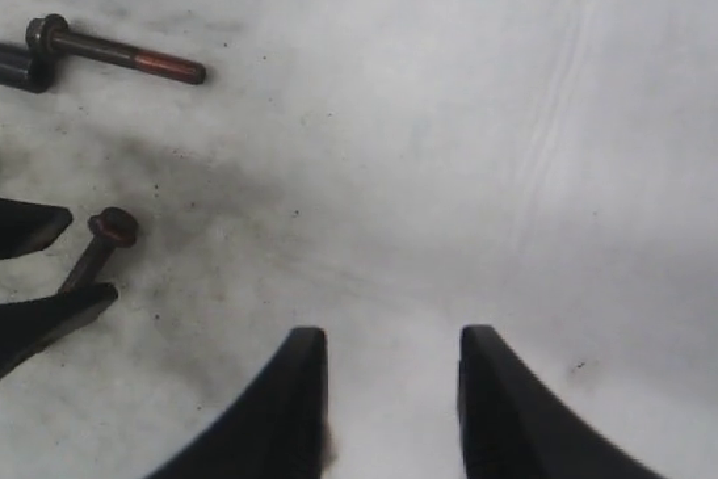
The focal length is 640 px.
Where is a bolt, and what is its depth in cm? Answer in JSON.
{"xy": [49, 38], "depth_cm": 27.2}
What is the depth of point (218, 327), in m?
0.280
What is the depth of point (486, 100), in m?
0.262
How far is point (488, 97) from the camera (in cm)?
26.2
